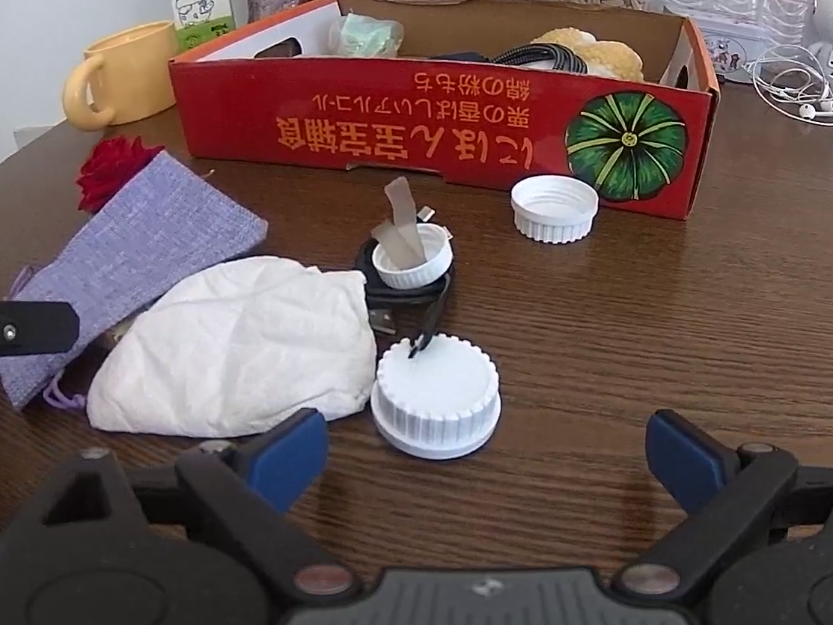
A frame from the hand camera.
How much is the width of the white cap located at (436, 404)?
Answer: approximately 3.9 centimetres
